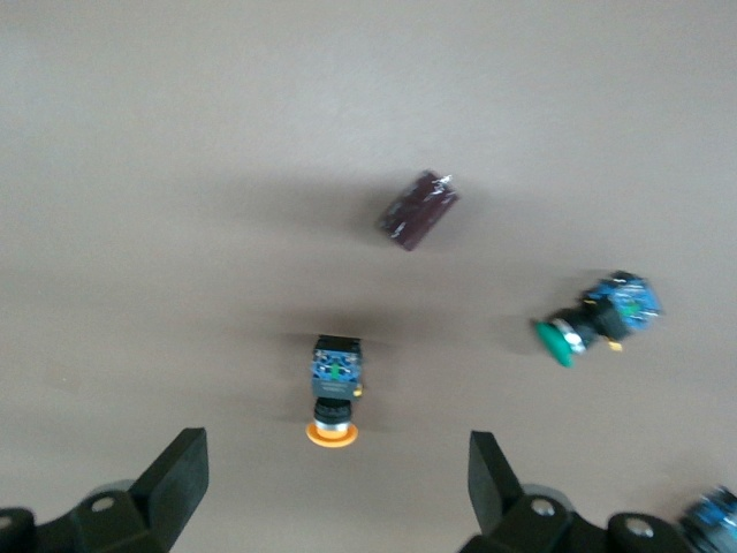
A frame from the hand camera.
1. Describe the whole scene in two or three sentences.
A black two-fingered gripper reaches in over a plain, light grey-beige surface. On it are a dark reddish-brown wrapped piece and some push-button-like parts with blue and black bodies, one with an orange cap and one with a green cap. Another blue and black part is partly visible at the lower right, and the picture is slightly blurry.
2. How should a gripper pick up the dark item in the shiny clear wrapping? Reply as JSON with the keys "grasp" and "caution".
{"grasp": "Close the fingers across its two long sides, near the middle", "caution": "Squeeze gently, as the shiny wrapping may slip or crinkle"}
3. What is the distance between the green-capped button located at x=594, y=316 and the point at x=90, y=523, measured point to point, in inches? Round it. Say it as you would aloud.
twelve inches
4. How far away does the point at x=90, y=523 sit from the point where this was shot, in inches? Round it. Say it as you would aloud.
four inches
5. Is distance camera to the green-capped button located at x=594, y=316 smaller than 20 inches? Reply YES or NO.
YES
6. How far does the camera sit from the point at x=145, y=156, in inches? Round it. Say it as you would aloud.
twelve inches
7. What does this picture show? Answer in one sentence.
Several small objects lie on a plain pale surface, seen from above, with the black fingers of a gripper at the bottom edge.
